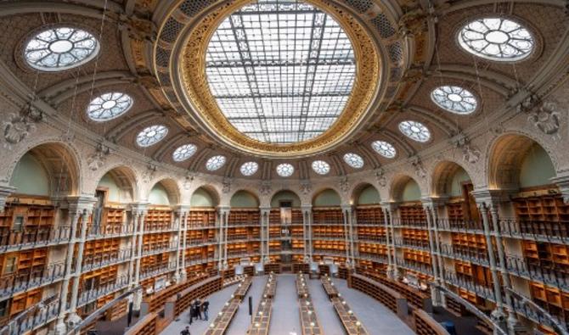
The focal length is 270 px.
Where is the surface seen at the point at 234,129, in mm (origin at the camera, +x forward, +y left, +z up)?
(19469, 3527, 2713)

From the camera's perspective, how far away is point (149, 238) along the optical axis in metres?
19.8

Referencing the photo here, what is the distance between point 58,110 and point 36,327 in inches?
337

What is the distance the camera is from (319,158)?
24703mm

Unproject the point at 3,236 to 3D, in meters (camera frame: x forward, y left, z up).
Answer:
(10.57, 10.82, -2.65)

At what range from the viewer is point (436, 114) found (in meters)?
13.8

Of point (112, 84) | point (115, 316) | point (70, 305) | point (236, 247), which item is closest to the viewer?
point (112, 84)

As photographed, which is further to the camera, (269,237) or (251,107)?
(269,237)

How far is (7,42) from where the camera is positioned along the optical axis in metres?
7.55

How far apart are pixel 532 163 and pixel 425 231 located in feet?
28.8

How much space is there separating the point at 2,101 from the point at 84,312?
1125 cm

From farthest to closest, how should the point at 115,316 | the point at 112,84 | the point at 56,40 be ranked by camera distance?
1. the point at 115,316
2. the point at 112,84
3. the point at 56,40

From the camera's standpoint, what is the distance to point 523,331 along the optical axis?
11477mm

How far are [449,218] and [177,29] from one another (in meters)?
18.6

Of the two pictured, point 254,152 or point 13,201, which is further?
point 254,152

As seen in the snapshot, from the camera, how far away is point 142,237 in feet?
60.2

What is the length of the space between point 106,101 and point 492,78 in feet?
51.5

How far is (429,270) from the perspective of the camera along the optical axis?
1834 centimetres

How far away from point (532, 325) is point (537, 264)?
2.58m

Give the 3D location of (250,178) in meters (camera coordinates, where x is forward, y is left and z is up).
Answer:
(27.08, 3.40, -1.09)

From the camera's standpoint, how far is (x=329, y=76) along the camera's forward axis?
14.2 m

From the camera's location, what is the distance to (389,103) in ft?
44.4
